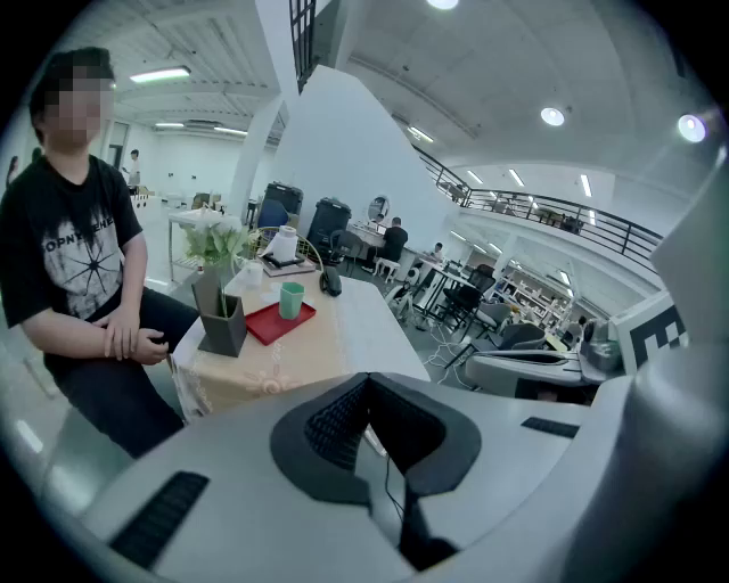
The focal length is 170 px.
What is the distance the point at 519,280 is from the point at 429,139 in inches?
186.21

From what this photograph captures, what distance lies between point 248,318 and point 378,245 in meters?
2.968

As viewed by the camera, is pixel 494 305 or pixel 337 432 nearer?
pixel 337 432

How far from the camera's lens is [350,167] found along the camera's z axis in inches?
107.90

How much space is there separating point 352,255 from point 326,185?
141.3 cm

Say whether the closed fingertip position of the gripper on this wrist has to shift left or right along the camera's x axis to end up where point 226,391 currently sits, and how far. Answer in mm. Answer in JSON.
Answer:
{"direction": "left", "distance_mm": 278}

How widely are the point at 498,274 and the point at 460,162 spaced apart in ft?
11.133

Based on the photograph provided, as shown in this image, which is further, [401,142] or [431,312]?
[401,142]

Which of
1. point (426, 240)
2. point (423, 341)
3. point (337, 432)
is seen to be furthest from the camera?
point (426, 240)

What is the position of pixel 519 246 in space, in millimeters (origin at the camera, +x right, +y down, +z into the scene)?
(4134, -1132, 3615)

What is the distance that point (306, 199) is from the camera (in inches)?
106.95

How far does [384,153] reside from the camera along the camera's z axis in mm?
2788

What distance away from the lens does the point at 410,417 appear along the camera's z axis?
6.8 cm

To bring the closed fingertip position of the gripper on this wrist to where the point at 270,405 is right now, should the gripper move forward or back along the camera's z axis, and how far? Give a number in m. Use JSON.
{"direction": "back", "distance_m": 0.046}

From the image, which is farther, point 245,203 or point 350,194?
point 350,194

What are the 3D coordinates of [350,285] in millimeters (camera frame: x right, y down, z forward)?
(-72, -16, 801)

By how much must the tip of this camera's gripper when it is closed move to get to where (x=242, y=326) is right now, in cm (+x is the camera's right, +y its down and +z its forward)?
(-27.6, 2.8, 21.1)

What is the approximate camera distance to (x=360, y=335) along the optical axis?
510 millimetres

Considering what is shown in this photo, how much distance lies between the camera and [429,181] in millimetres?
3376

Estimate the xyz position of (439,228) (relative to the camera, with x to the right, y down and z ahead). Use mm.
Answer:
(1805, -1487, 3901)

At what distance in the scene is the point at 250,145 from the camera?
1562 mm

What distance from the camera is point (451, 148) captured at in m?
3.686

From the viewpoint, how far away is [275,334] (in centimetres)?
38.4

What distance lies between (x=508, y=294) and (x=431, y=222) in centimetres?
296.8

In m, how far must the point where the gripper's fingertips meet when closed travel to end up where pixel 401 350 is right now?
0.438

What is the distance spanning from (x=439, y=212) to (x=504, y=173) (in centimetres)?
243.2

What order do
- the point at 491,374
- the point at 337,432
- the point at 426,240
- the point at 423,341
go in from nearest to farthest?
the point at 337,432 → the point at 491,374 → the point at 423,341 → the point at 426,240
